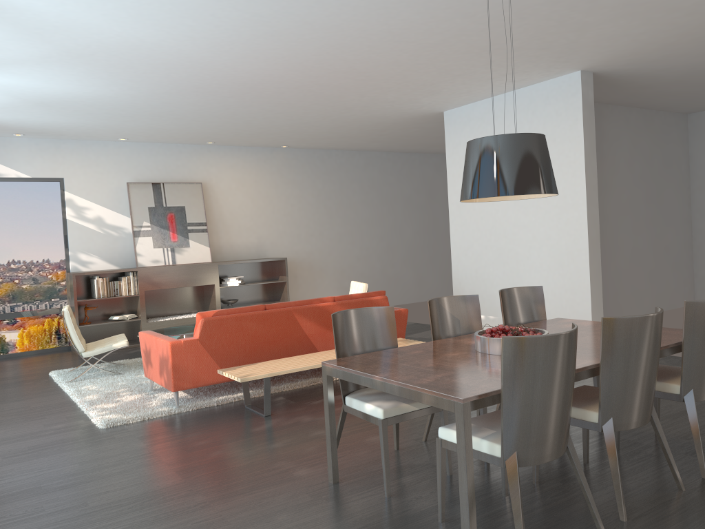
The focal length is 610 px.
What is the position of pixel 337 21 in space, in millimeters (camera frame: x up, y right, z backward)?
(1888, -117, -4843)

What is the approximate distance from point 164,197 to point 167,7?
5712 millimetres

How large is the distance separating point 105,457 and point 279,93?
4433 mm

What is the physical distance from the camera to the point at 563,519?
2.96m

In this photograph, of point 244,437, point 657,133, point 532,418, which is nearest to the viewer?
point 532,418

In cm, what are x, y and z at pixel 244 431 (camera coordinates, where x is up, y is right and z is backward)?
(-131, -82, -465)

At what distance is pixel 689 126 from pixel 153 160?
8781mm

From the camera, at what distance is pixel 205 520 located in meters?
3.17

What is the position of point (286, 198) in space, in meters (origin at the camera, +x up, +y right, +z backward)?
(1.12, -1.22, -11.18)

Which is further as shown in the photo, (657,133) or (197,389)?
(657,133)

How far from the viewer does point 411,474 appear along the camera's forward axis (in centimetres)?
363

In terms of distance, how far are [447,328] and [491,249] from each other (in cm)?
399

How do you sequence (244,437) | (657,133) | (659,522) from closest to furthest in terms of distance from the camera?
1. (659,522)
2. (244,437)
3. (657,133)

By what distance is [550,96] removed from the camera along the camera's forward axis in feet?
23.5

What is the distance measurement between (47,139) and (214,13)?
5655mm

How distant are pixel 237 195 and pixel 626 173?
6.28m

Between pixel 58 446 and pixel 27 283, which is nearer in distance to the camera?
pixel 58 446

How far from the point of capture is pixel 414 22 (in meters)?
4.97

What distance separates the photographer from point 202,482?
3685 millimetres

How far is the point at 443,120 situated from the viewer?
9.39m

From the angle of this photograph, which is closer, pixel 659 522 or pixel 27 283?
pixel 659 522

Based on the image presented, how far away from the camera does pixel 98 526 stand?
3.17 m

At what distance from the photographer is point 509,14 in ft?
16.1
